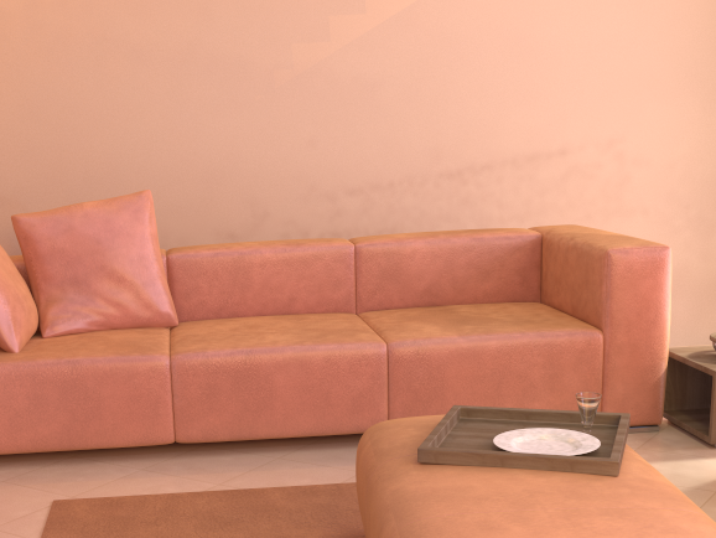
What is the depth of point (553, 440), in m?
2.56
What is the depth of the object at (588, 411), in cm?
268.9
